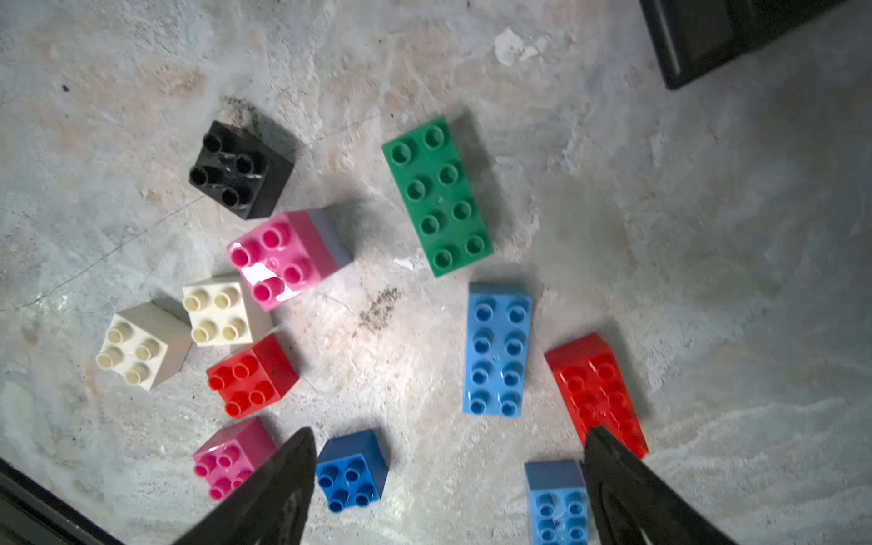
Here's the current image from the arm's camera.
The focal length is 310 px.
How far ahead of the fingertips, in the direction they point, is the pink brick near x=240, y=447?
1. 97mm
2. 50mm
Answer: 2.
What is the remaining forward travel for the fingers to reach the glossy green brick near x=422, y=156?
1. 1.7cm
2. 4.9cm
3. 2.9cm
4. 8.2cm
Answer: 4.
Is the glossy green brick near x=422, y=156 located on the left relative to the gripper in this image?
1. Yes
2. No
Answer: 1.
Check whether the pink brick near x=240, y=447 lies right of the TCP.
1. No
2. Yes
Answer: 1.
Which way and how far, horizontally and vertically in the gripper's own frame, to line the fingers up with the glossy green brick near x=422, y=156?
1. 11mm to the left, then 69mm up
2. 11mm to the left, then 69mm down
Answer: 1.
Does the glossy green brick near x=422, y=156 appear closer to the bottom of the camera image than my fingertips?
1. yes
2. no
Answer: 2.
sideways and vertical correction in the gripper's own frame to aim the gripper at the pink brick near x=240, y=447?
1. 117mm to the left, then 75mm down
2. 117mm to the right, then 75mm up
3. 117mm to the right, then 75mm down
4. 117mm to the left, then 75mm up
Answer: 1.
